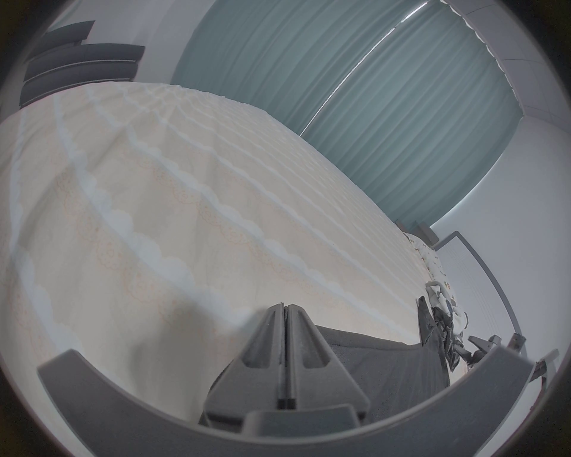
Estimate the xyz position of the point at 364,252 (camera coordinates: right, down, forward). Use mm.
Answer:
(167, 51, 300)

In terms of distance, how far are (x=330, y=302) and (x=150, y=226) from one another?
17.8 cm

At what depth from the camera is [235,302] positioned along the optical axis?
0.322 ft

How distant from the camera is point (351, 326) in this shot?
5.75 inches

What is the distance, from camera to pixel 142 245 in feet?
0.26

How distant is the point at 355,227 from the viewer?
0.37m

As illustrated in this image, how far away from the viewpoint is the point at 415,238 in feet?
3.57

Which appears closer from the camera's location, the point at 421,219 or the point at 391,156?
the point at 391,156

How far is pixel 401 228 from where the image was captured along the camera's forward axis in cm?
140.7

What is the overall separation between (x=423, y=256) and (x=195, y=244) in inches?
54.31

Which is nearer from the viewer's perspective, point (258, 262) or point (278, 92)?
point (258, 262)

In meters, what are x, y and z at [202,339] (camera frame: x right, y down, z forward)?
(-0.047, 0.064, 0.071)

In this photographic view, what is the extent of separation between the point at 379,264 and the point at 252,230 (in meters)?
0.30

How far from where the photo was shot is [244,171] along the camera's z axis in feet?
0.72

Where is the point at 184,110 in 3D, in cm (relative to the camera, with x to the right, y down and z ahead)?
(-21.4, -25.1, 24.2)

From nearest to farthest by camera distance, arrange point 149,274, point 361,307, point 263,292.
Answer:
point 149,274
point 263,292
point 361,307

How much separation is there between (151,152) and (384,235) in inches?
27.52

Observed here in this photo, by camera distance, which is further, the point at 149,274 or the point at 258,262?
the point at 258,262

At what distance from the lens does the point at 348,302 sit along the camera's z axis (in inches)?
6.65

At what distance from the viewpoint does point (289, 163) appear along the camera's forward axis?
0.38m

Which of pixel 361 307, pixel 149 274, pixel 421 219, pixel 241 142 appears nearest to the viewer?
pixel 149 274

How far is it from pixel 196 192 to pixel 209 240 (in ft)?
0.18
